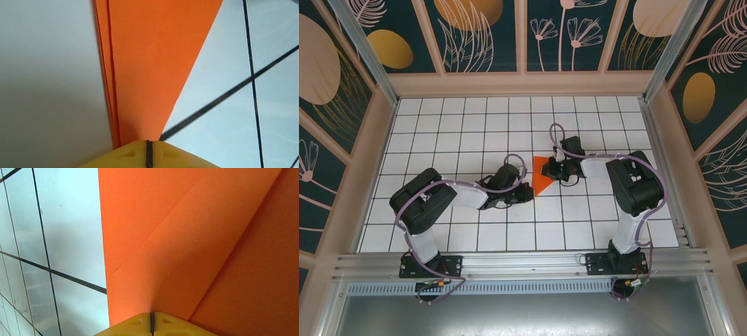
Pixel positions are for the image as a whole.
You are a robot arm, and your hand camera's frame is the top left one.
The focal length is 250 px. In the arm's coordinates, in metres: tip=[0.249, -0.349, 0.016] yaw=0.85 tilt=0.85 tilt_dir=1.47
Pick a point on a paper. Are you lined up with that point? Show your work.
Paper: at (153, 38)
Spot straight below the gripper: (136, 149)
Offset right in the image ≈ 0.008 m
Offset up in the image ≈ 0.046 m
Image right, in the arm's axes = (cos(yaw), sin(yaw)) = (cos(0.85), sin(0.85)) = (0.660, 0.751)
Image up, in the arm's axes = (-sin(yaw), cos(yaw)) = (-0.751, 0.660)
Move = offset right × image right + offset up × image up = 0.008 × (0.660, 0.751) + 0.046 × (-0.751, 0.660) = (-0.029, 0.036) m
Goal = tip + move = (0.249, -0.349) + (-0.029, 0.036) = (0.220, -0.313) m
Length of the move = √((-0.029)² + 0.036²) = 0.046 m
Lined up (within 0.02 m)? 0.046 ≥ 0.02, so no
